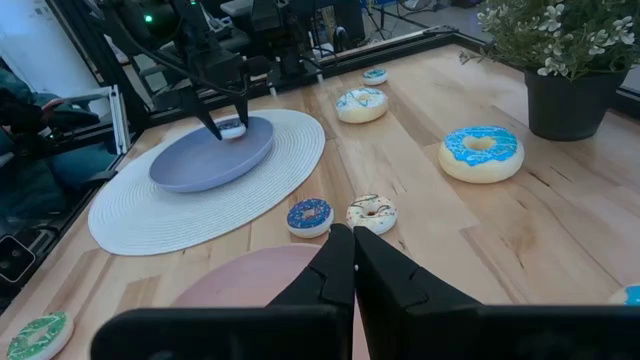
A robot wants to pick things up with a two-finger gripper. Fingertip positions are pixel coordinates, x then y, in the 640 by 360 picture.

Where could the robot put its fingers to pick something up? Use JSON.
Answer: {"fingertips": [[351, 247], [392, 192]]}

